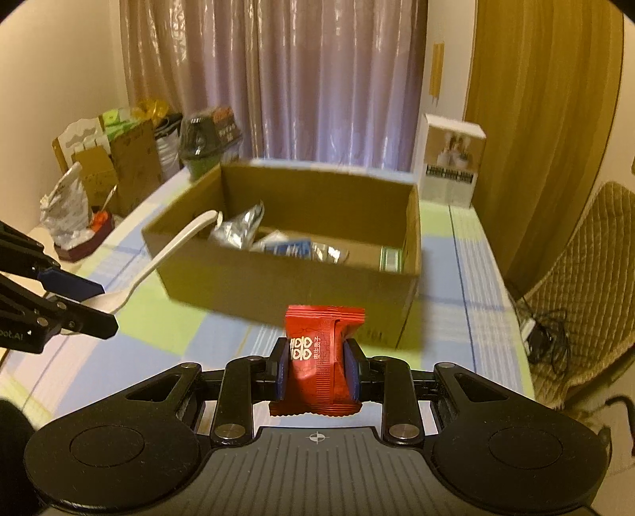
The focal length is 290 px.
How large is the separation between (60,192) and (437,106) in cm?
142.9

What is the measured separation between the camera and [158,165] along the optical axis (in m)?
1.313

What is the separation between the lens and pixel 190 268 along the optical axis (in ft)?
1.122

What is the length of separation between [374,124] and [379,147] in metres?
0.127

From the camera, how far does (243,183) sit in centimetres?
47.1

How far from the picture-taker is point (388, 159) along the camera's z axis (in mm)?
1420

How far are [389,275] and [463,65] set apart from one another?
0.676 metres

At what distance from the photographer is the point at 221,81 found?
1293 mm

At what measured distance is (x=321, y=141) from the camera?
1.457 m

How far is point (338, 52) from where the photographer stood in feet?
3.660

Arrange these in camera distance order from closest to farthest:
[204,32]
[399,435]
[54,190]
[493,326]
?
[399,435] < [493,326] < [54,190] < [204,32]

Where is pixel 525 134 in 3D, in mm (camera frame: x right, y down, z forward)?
(548, -361, 528)

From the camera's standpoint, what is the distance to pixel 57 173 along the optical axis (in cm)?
117.0

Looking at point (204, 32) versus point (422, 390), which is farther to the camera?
point (204, 32)

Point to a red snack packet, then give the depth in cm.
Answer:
[321,357], 11.8 cm

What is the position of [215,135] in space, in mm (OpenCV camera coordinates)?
(-193, -321, 592)

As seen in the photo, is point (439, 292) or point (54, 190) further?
point (54, 190)

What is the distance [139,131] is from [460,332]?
142.3cm
